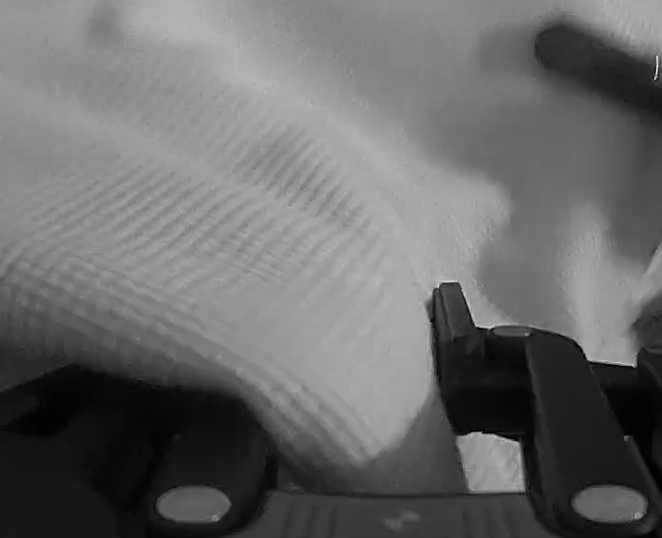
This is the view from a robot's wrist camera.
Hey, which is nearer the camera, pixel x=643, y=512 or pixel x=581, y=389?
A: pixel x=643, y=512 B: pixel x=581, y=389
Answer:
A
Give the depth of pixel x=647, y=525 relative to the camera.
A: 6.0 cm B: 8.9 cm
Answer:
A
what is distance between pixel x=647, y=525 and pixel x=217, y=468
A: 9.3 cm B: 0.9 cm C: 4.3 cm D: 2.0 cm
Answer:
C
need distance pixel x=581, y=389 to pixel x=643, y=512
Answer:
2.5 cm
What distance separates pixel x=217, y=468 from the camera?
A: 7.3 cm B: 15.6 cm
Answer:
A
